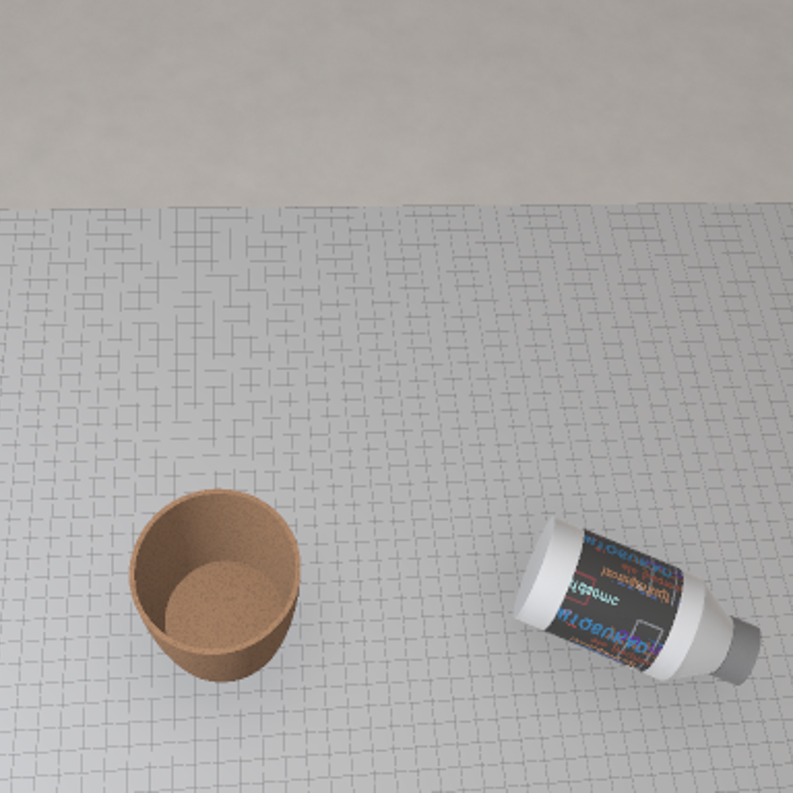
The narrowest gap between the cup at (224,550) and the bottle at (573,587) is 10.6 centimeters.
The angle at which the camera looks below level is 63°.
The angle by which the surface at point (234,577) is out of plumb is 90°.
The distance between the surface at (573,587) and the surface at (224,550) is 16.8 centimeters.
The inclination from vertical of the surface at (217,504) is 1°.
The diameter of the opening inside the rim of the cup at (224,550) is 6.6 centimeters.
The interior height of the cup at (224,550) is 8.4 centimeters.
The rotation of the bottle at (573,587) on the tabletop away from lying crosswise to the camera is 22°.
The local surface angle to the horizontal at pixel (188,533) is 87°.
